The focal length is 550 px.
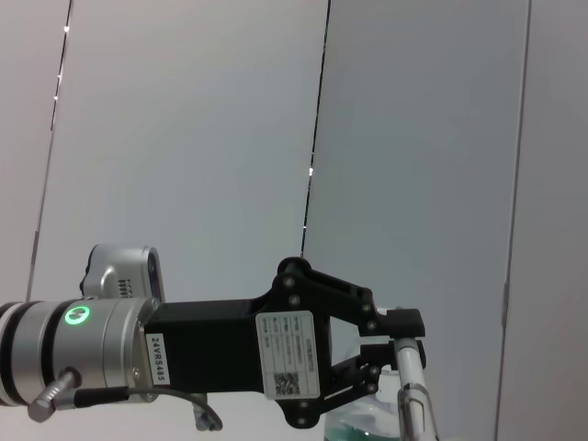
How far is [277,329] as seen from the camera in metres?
0.25

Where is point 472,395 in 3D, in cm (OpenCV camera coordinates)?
(18.3, 18.4, 59.6)

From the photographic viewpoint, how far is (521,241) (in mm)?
569

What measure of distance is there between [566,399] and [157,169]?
1.879ft

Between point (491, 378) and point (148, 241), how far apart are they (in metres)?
0.48

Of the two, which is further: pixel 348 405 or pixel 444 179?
pixel 444 179

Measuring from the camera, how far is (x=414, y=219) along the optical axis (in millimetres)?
696

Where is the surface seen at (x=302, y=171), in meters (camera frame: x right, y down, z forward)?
(0.004, -0.083, 0.912)

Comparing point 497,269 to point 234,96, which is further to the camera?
point 234,96

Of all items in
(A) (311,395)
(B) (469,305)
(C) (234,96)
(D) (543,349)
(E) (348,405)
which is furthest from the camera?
(C) (234,96)

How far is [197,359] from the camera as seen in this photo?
0.840 feet

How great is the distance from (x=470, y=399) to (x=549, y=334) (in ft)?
0.39

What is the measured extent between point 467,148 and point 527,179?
0.09 m

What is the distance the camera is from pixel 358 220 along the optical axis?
2.583 ft

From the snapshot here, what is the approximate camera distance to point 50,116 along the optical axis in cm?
71.7

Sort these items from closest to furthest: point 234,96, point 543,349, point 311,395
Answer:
point 311,395, point 543,349, point 234,96

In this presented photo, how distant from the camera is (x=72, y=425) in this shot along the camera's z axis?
0.62 metres

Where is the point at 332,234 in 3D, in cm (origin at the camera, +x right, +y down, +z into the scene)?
(4.8, 1.9, 83.4)

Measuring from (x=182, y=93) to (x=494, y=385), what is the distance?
561mm

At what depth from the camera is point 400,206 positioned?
2.366ft

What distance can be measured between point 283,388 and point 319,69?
2.461 feet

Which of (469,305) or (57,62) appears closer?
(469,305)

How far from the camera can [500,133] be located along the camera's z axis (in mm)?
606
